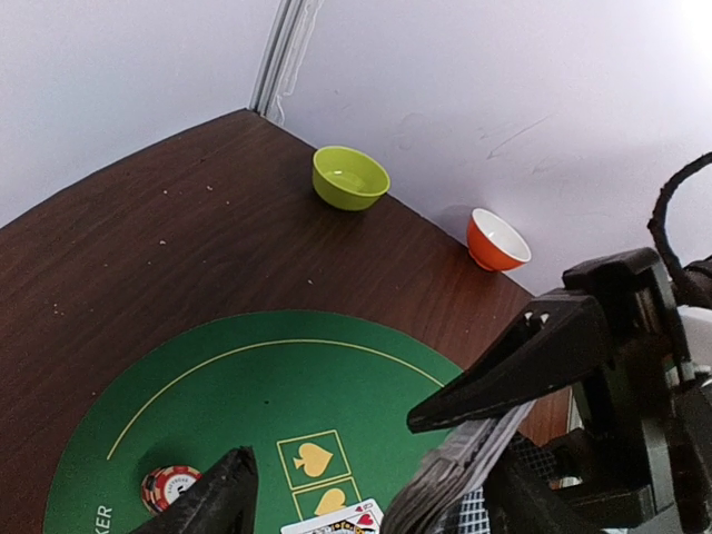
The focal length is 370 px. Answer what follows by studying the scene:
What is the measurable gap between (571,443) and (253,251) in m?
0.364

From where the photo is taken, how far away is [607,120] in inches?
17.12

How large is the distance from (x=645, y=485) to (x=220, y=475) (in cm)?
13.5

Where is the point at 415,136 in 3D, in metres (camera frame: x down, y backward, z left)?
(-0.234, -0.585, -0.081)

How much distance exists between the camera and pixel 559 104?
0.456m

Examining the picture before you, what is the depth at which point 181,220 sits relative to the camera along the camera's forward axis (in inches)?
15.62

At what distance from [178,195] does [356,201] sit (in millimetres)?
231

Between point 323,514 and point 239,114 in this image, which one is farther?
point 239,114

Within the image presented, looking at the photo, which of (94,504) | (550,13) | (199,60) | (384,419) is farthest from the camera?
(199,60)

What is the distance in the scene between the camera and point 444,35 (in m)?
0.471

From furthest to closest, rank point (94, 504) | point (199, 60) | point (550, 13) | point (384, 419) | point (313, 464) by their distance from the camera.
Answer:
point (199, 60)
point (550, 13)
point (384, 419)
point (313, 464)
point (94, 504)

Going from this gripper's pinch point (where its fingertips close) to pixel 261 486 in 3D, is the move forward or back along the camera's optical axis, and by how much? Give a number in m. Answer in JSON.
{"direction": "forward", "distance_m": 0.165}

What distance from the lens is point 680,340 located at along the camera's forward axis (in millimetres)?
92

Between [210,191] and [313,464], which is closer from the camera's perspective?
[313,464]

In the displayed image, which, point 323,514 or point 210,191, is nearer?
point 323,514

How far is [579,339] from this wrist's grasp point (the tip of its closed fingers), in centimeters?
7.3

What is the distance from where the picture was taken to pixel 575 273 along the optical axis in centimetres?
13.4

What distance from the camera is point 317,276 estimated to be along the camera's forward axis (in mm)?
428

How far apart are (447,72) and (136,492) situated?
630 millimetres

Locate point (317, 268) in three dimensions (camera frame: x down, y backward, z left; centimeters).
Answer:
(-1.1, -43.4, 5.7)

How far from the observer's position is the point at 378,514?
0.272 m

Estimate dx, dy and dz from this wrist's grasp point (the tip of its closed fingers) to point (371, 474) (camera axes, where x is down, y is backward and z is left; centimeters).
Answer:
(12.1, -20.6, -0.3)

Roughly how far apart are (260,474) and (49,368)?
20.6 cm

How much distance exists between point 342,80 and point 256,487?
62.9 cm

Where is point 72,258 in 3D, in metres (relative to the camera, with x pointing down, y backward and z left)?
(-0.020, -0.306, 0.305)

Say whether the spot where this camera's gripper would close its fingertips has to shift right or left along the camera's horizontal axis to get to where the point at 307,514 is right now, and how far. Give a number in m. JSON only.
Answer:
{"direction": "left", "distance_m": 0.048}

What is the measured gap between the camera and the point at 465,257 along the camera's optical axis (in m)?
0.570
